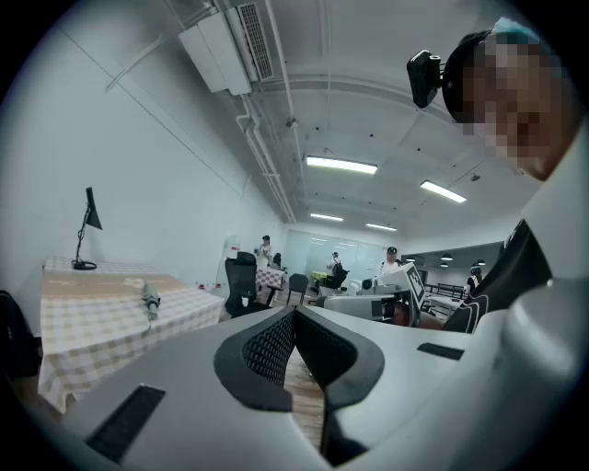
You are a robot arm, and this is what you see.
Of the spot at (302, 210) and the spot at (377, 155), which has the smaller depth?
Answer: the spot at (377, 155)
Depth check: which is nearer the camera, the spot at (280, 217) or the spot at (224, 202)?
Answer: the spot at (224, 202)
Estimate, in the real 3D scene, the distance from the spot at (351, 304) to the spot at (224, 202). In metres, please.
Answer: about 2.33 m
dist the spot at (302, 210) to the spot at (280, 217)? In metres, please.
Answer: about 0.94 m
The spot at (351, 304) or the spot at (357, 270), farther from camera?
Answer: the spot at (357, 270)
